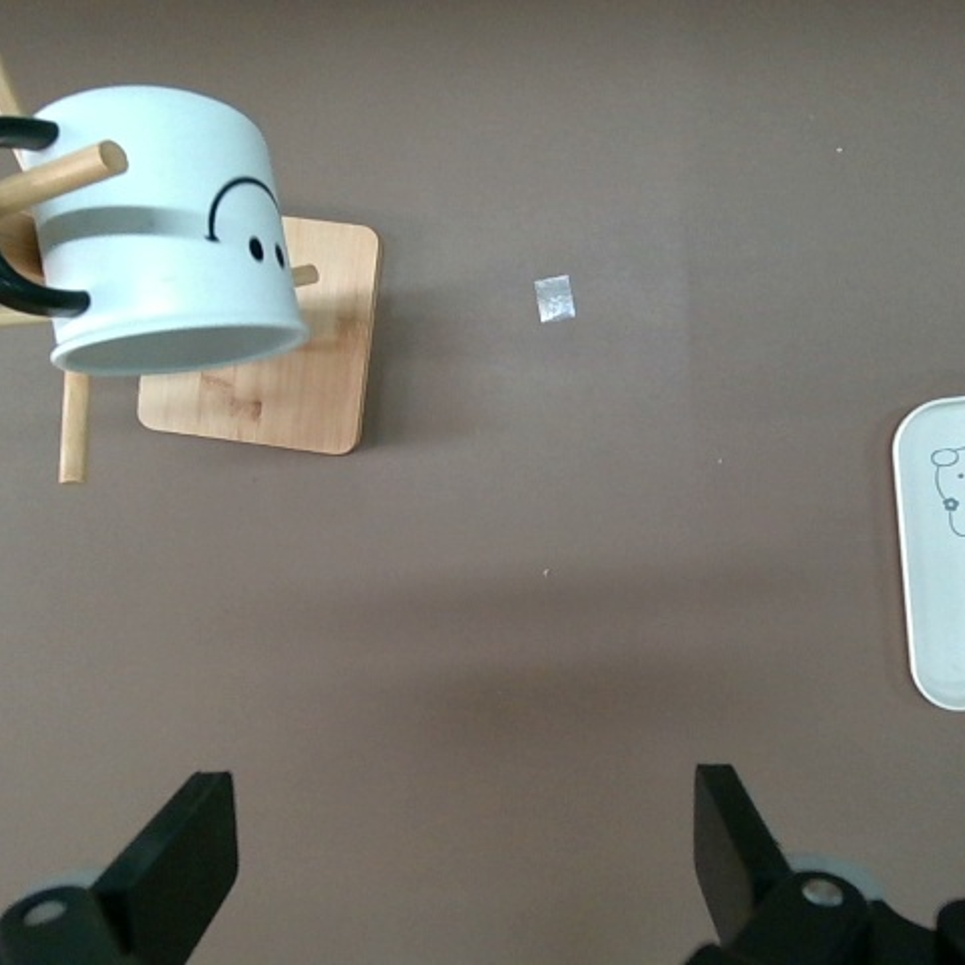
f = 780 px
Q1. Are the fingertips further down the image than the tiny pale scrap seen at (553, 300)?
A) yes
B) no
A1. A

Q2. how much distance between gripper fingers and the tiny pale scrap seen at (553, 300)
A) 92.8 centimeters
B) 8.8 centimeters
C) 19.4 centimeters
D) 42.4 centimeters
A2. D

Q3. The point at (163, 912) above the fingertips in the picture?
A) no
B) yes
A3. A

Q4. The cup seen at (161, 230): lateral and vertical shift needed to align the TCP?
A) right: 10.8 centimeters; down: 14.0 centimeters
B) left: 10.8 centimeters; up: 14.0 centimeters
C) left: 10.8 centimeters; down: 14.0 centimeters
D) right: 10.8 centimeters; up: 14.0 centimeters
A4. B

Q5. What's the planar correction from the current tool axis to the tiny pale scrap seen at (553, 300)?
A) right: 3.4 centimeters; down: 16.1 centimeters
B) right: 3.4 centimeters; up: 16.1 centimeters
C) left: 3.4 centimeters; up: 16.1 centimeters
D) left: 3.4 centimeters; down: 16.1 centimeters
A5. B

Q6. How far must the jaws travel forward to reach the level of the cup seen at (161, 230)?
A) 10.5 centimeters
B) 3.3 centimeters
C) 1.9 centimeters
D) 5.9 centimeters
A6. A

